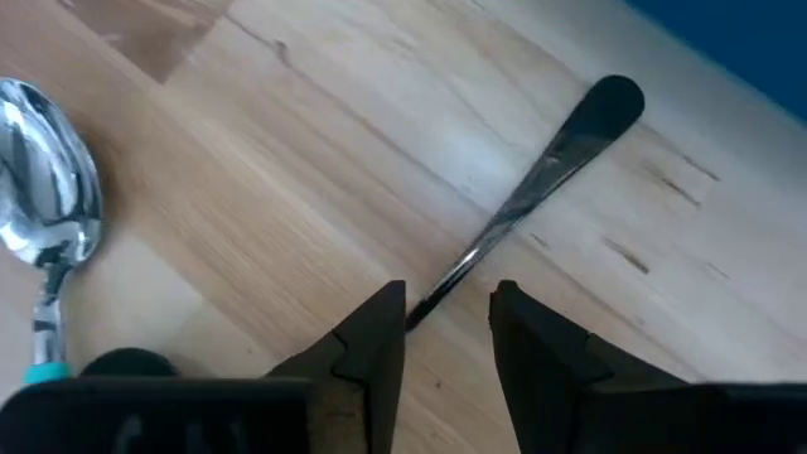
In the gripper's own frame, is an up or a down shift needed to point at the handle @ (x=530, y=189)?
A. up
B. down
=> A. up
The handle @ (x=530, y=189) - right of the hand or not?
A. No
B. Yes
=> B. Yes
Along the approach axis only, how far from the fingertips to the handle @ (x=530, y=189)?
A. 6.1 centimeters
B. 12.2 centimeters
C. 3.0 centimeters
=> C. 3.0 centimeters
